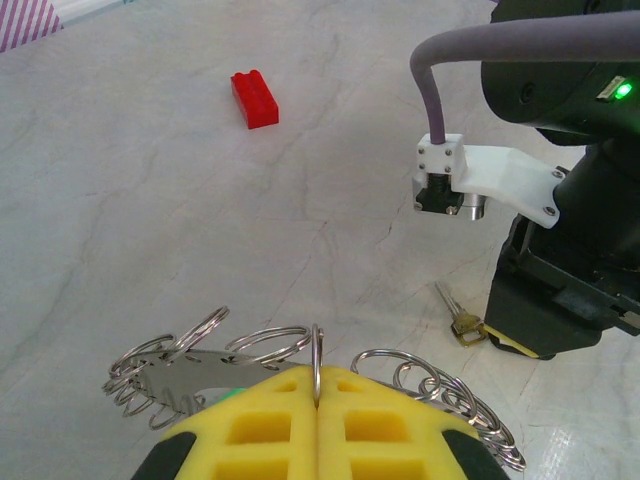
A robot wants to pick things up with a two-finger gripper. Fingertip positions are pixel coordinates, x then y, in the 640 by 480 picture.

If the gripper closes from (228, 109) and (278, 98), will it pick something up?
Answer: Yes

